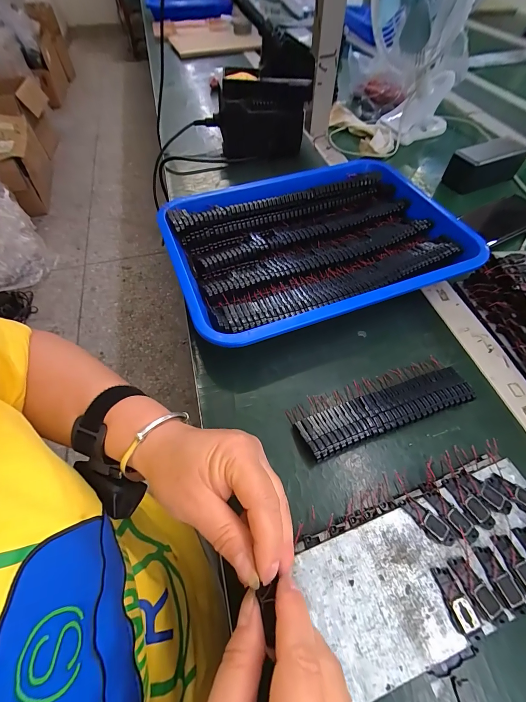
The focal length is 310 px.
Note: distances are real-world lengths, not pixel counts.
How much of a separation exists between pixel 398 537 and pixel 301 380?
0.499ft

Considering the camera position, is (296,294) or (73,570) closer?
(73,570)

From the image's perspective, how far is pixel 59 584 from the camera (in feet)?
0.582

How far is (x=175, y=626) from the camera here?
0.254 m

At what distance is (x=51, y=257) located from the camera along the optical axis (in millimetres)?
1685

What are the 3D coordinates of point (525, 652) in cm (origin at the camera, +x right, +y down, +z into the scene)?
(17.6, 20.3, 20.6)

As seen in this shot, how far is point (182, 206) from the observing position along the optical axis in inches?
16.92

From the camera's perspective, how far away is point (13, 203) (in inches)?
70.15

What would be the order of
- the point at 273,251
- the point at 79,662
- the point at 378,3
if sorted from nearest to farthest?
the point at 79,662, the point at 273,251, the point at 378,3

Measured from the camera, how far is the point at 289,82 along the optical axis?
51.1cm

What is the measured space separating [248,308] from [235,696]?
279 mm

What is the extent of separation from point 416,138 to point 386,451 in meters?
0.670

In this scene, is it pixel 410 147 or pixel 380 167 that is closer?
pixel 380 167

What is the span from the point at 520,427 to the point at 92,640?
372 mm

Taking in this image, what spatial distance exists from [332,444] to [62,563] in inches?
8.00

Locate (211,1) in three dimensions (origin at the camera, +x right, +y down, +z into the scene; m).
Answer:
(-0.223, -1.510, 1.325)

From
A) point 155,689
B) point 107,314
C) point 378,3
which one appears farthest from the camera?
point 107,314

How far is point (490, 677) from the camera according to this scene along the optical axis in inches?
7.83

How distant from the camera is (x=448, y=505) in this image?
8.93 inches

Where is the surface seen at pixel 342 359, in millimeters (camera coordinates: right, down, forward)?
(86, 9, 332)

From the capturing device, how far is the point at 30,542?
17.3 cm

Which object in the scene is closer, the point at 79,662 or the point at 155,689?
the point at 79,662

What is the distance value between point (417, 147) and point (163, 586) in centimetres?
86.0
